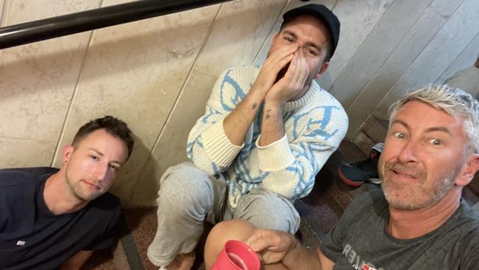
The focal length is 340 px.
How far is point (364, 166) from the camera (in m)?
1.535
